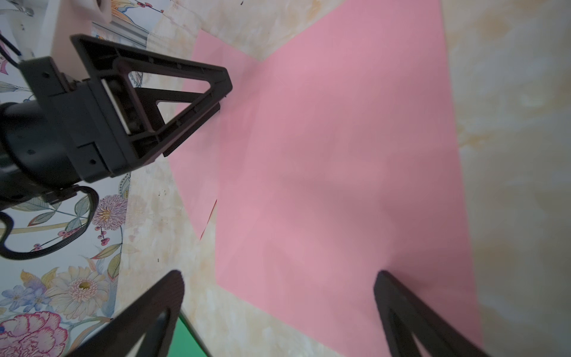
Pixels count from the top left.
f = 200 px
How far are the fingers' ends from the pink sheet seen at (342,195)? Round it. about 5 centimetres
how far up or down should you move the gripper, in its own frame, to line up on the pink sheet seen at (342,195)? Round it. up: 3 centimetres
